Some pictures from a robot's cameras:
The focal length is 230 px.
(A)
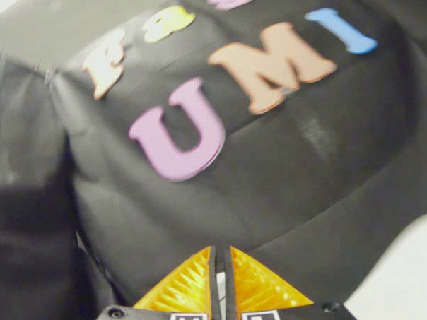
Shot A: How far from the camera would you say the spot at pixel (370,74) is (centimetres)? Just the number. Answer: 59
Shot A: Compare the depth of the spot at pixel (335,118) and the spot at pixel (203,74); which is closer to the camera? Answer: spot at pixel (335,118)
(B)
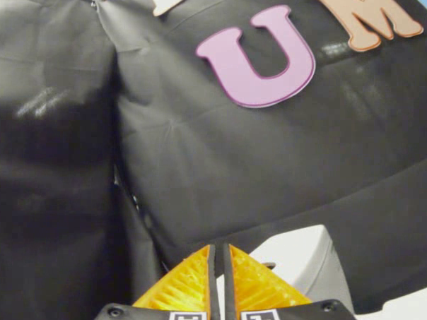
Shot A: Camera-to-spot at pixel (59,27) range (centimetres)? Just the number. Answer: 117
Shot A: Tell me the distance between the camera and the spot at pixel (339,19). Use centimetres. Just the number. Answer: 65
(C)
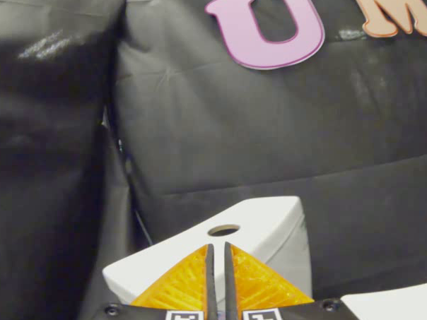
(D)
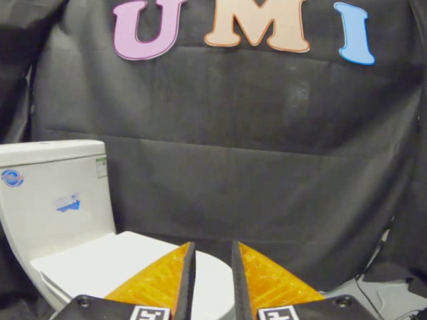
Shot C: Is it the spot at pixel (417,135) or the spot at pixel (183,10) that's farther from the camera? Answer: spot at pixel (183,10)
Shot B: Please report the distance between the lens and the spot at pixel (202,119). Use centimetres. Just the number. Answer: 60
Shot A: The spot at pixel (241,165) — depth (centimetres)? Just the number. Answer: 63
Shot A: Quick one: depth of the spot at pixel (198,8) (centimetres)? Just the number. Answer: 80
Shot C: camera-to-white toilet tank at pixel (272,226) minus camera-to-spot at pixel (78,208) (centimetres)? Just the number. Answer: -16
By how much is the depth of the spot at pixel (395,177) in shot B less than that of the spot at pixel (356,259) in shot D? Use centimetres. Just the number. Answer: 30
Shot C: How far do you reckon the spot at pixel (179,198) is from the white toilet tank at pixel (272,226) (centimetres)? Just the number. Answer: 39
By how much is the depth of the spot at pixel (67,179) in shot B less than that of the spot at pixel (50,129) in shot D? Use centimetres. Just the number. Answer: 29
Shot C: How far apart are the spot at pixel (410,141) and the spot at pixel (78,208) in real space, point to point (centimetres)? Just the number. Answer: 78
